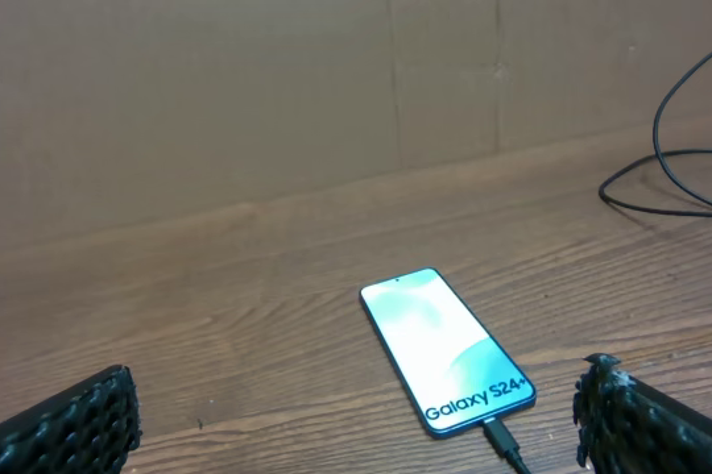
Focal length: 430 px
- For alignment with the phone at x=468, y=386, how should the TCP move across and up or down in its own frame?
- 8.2 cm to the right, then 14.1 cm down.
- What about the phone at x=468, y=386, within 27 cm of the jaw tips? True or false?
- True.
